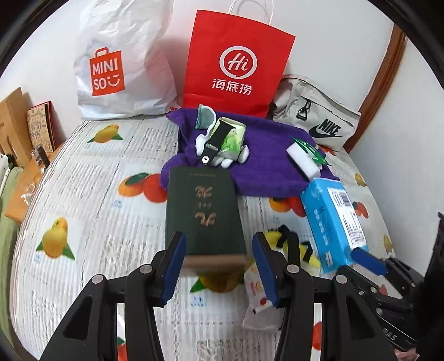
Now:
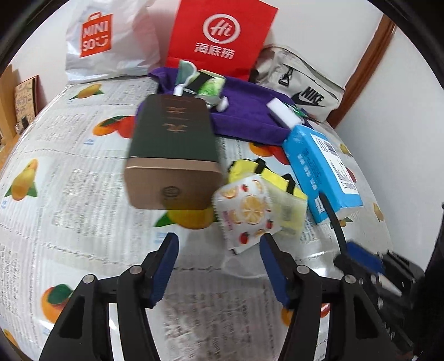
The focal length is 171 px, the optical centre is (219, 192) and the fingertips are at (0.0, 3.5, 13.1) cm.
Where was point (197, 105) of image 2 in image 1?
[222, 182]
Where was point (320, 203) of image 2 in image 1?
[330, 258]
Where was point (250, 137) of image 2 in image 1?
[270, 194]
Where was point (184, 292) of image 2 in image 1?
[214, 339]
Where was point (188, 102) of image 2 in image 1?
[214, 178]
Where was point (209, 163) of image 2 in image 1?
[239, 257]
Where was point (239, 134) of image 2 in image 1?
[261, 193]
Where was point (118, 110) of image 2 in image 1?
[140, 164]
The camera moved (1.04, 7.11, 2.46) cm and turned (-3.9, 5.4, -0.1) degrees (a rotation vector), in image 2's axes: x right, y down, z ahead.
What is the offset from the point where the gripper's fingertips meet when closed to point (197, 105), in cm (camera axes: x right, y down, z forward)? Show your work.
In image 1: (222, 182)
Lens distortion: too large to triangulate
Estimated depth ≈ 17.4 cm
Right of the camera ≈ -2.5 cm
Down from the camera ≈ -9.8 cm
Offset = (right, down, depth) − fingertips = (-2.5, -9.8, 17.4) − (0.0, 3.5, 13.1) = (-2.5, -13.3, 4.3) cm
Between the fingers? no
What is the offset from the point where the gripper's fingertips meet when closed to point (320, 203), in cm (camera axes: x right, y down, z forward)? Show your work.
In image 1: (330, 258)
Lens distortion: too large to triangulate
Estimated depth ≈ 20.6 cm
Right of the camera ≈ 14.0 cm
Down from the camera ≈ 1.4 cm
Offset = (right, down, depth) − fingertips = (14.0, 1.4, 20.6) − (0.0, 3.5, 13.1) = (14.0, -2.1, 7.5) cm
Between the fingers? no
